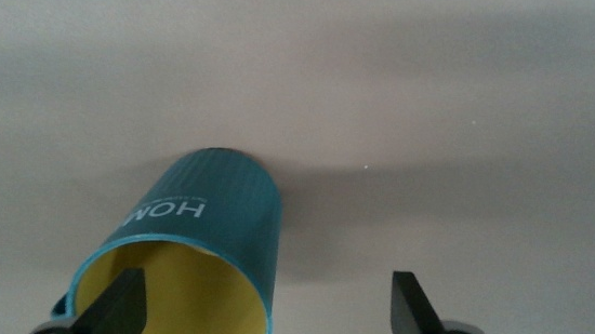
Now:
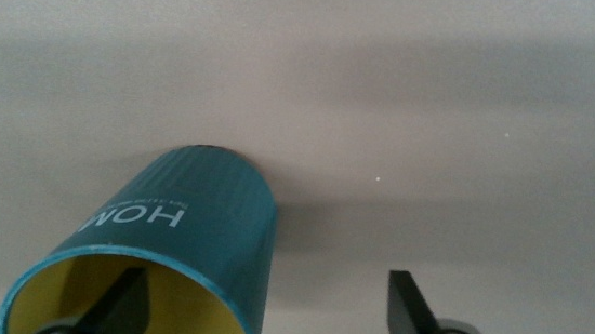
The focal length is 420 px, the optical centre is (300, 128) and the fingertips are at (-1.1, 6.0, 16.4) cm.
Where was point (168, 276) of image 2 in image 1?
[198, 256]
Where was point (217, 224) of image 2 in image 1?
[233, 213]
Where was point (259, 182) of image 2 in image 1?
[264, 176]
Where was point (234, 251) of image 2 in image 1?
[247, 234]
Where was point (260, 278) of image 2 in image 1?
[270, 256]
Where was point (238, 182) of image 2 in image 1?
[246, 177]
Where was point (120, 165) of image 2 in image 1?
[144, 170]
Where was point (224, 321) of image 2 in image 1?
[244, 289]
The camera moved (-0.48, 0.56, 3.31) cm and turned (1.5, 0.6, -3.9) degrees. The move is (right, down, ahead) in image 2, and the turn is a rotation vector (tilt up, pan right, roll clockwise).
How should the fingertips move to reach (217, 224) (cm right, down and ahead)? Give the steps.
Same point in image 1: (233, 213)
Lens distortion: small
Corrected for the turn = (233, 213) rotated by (-1.5, -0.6, 3.9) degrees = (222, 220)
Parallax in x = 222 − 217 = 5 px, too small to triangulate
Depth ≈ 15.0 cm
Right of the camera = (x − centre x) × depth ÷ focal length = (217 − 300) × 15.0 ÷ 420 = -3.0 cm
Down from the camera = (y − centre y) × depth ÷ focal length = (224 − 128) × 15.0 ÷ 420 = 3.4 cm
From the fingertips = (right, down, depth) − fingertips = (-3.0, 3.4, 15.0) − (-1.1, 6.0, 16.4) = (-1.9, -2.6, -1.4) cm
Is that point where the fingertips would close? no
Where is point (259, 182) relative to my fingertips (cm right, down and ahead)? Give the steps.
Same point in image 1: (264, 176)
Lens distortion: small
Corrected for the turn = (264, 176) rotated by (-1.5, -0.6, 3.9) degrees = (256, 184)
Parallax in x = 256 − 259 = -3 px, too small to triangulate
Depth ≈ 20.8 cm
Right of the camera = (x − centre x) × depth ÷ focal length = (259 − 300) × 20.8 ÷ 420 = -2.0 cm
Down from the camera = (y − centre y) × depth ÷ focal length = (182 − 128) × 20.8 ÷ 420 = 2.7 cm
From the fingertips = (right, down, depth) − fingertips = (-2.0, 2.7, 20.8) − (-1.1, 6.0, 16.4) = (-0.9, -3.3, 4.4) cm
Is that point where the fingertips would close? no
